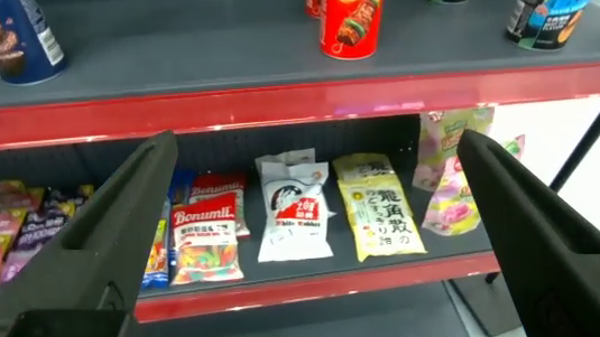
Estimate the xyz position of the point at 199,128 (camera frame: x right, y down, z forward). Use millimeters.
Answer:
(-102, -41, 366)

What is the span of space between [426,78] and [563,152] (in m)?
0.651

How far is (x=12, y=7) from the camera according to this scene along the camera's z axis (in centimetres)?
31.6

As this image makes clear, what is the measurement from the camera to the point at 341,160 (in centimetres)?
86.2

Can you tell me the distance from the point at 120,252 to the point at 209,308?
644 mm

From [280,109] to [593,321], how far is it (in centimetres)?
32.2

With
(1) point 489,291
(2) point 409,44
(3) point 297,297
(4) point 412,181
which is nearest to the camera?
(2) point 409,44

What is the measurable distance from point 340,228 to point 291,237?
0.106m

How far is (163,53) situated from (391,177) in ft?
1.903

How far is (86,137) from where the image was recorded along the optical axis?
0.351 meters

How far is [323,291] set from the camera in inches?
27.82

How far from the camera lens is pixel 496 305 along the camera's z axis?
1312 mm

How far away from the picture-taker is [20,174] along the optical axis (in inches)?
30.86

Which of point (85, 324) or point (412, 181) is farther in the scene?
point (412, 181)

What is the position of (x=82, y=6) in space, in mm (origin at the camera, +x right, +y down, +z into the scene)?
(-331, -247, 538)

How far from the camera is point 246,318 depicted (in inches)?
38.47

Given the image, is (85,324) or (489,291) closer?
(85,324)

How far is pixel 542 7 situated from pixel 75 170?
2.878ft

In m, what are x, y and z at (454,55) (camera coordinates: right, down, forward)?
(0.171, -0.126, 0.409)

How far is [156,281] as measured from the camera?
637mm

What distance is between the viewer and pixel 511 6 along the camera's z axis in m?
0.521

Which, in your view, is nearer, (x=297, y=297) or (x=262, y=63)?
(x=262, y=63)

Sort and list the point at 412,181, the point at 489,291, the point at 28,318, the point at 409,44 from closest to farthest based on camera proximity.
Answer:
the point at 28,318, the point at 409,44, the point at 412,181, the point at 489,291
